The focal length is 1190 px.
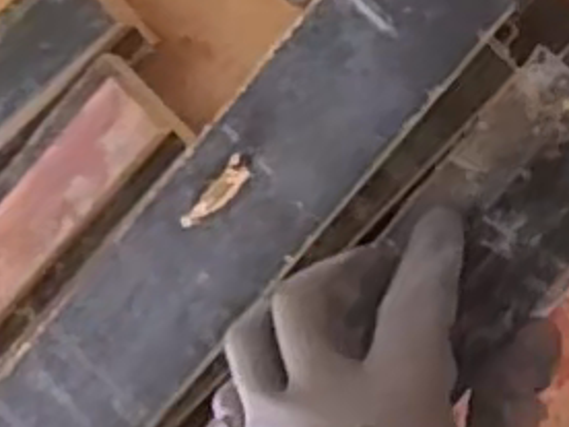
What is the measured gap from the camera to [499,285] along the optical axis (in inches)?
16.73

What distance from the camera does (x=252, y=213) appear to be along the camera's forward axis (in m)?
0.502

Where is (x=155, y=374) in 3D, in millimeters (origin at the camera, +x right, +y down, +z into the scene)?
(-52, 66, 521)

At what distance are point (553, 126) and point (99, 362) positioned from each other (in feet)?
0.731

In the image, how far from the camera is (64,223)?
0.588 metres

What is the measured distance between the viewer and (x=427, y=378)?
385 mm

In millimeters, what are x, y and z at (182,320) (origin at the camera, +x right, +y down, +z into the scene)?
(-40, 44, 513)

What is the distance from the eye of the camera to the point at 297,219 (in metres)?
0.496

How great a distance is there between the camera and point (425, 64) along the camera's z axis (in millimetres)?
473

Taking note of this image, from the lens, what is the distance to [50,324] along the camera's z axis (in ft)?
1.751

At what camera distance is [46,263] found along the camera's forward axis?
1.947 ft

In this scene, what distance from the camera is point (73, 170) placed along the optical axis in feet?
1.915

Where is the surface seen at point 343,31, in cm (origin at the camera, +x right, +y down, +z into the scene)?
(2.4, -7.3, 47.8)
